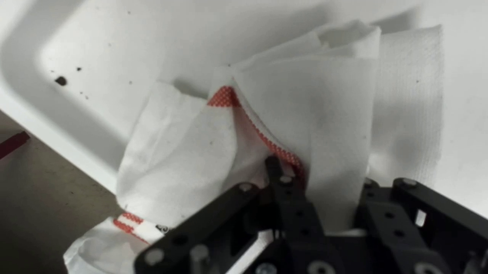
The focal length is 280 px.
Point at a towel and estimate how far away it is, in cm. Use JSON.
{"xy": [328, 103], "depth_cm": 12.6}
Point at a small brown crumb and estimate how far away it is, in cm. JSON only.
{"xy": [61, 81], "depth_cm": 16.0}
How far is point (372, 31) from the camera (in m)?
0.134
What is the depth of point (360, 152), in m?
0.120
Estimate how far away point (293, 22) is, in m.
0.151
